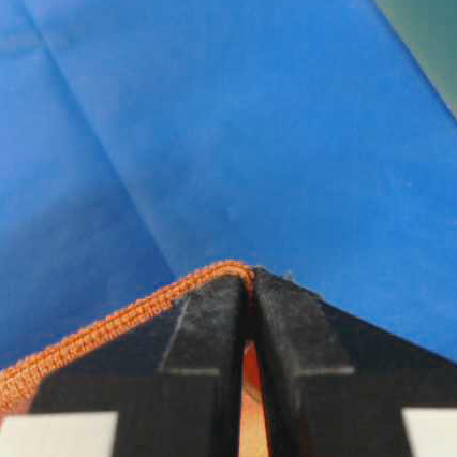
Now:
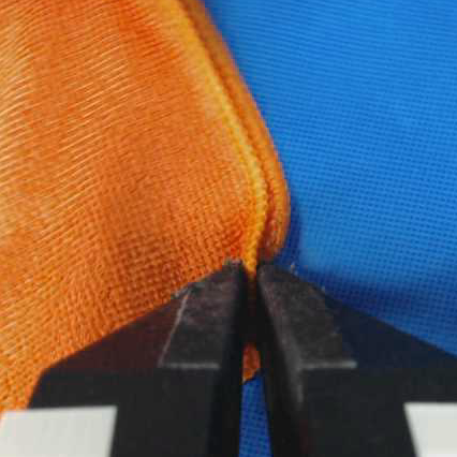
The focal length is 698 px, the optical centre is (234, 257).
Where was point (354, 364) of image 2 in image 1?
on the gripper
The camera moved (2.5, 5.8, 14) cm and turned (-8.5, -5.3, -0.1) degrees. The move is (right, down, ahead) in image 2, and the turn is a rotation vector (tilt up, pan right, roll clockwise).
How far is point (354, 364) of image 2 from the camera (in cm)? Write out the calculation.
Same point in image 1: it moves with the camera, so can't triangulate
Depth ≈ 8.7 cm
